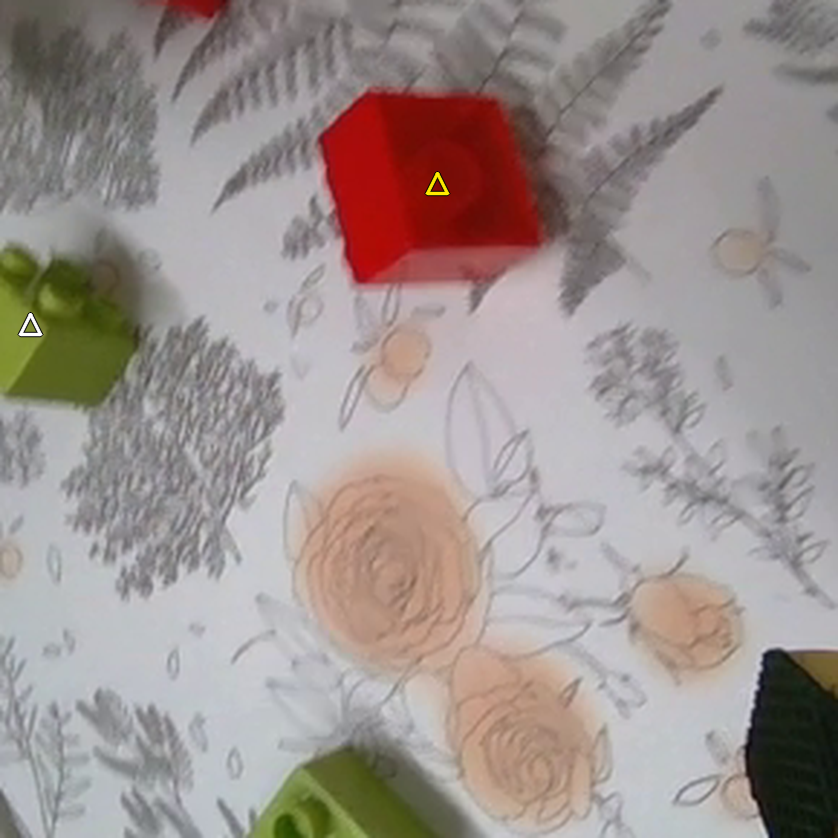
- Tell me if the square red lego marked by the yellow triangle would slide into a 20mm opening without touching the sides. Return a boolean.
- false
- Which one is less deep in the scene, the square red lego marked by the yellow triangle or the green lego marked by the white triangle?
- the square red lego
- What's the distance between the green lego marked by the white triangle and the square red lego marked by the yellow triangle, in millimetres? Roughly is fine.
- 93mm
